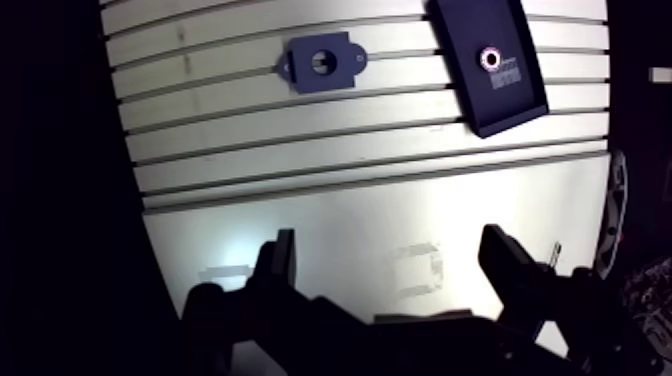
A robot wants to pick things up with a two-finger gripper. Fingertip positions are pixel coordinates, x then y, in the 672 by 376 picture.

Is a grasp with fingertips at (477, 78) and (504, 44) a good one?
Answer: Yes

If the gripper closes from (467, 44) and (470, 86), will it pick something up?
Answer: No

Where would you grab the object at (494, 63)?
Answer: [[487, 38], [490, 78]]

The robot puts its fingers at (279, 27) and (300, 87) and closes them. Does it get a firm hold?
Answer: No

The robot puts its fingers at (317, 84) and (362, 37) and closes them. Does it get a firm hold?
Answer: No

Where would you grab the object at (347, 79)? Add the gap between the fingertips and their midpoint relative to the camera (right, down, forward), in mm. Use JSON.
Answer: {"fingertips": [[317, 30], [327, 95]], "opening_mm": 90, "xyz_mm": [2, -171, 489]}

